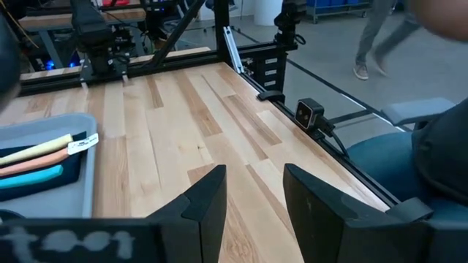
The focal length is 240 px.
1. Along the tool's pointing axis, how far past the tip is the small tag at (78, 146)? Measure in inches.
10.5
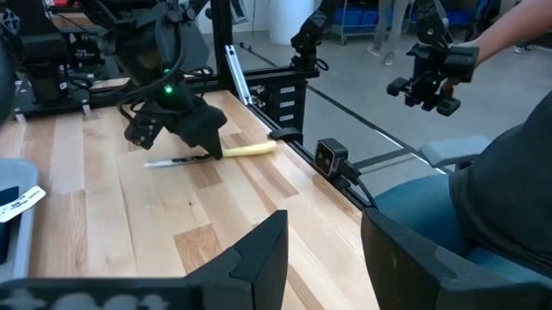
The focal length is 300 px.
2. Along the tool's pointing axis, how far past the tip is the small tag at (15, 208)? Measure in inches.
8.4
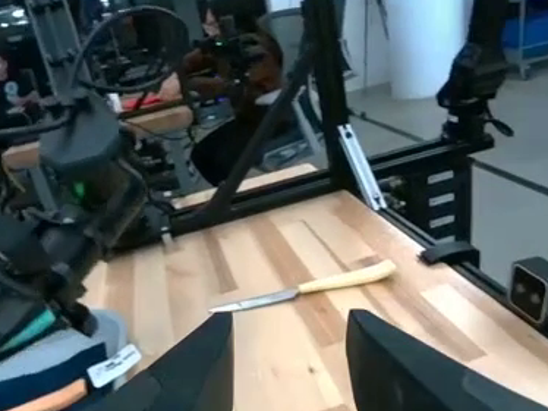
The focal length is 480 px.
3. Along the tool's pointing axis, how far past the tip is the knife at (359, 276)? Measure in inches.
15.9
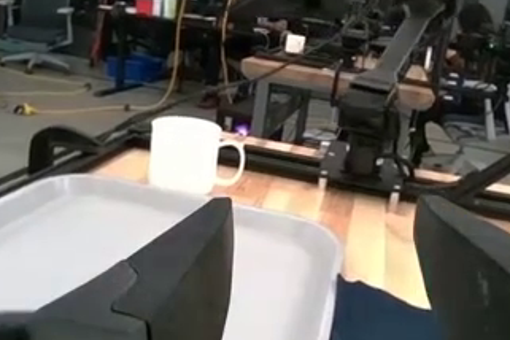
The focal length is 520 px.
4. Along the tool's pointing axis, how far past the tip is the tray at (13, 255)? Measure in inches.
11.8
